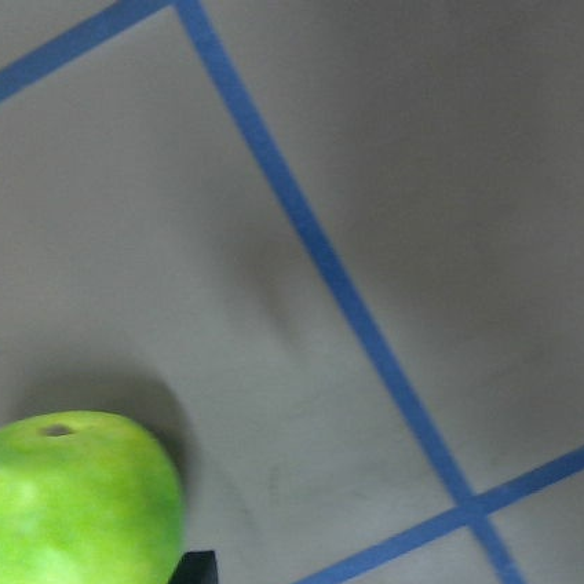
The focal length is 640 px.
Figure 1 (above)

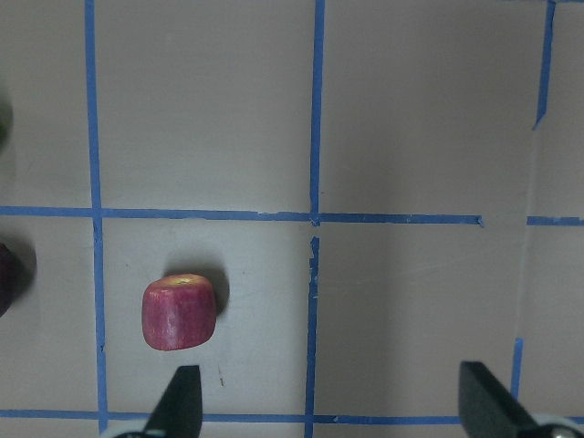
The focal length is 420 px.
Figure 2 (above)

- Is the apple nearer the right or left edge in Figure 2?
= left
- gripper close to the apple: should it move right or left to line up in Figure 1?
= left
